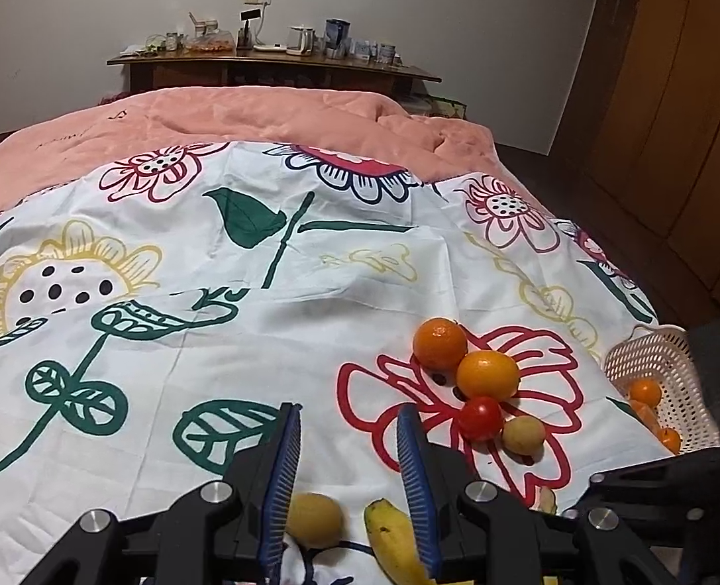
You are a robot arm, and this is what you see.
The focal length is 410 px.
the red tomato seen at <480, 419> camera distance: 23.9 centimeters
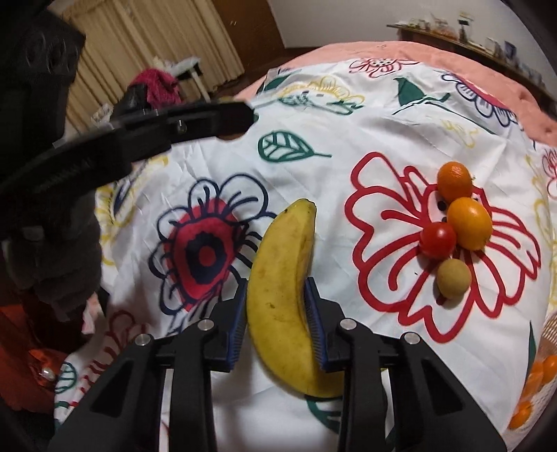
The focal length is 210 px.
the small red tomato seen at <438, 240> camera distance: 11.8 centimeters
